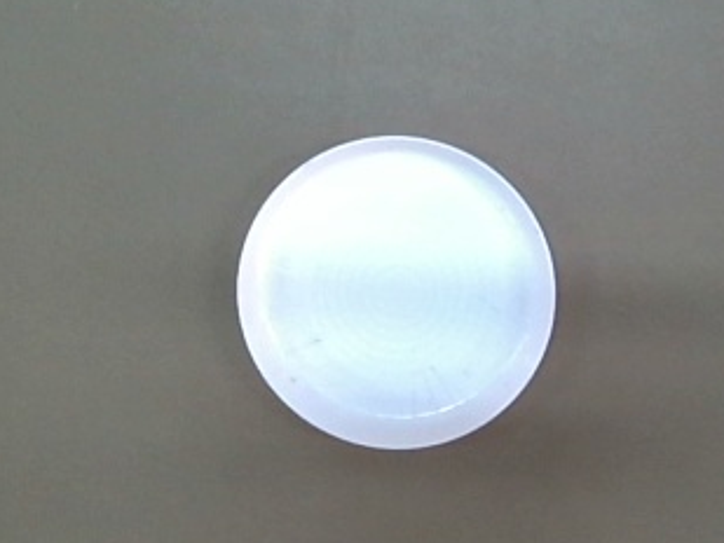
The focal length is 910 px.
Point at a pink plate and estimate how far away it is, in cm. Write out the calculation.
Location: (397, 293)
Opposite edges: (237, 293), (556, 293)
Apparent size = 556 - 237 = 319 px
Real size ~ 18.7 cm
Distance from the camera = focal length * real size / apparent size = 910 * 18.7 / 319 = 53.3 cm
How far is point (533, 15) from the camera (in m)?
0.518
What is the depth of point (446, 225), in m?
0.538
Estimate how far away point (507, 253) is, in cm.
54.0
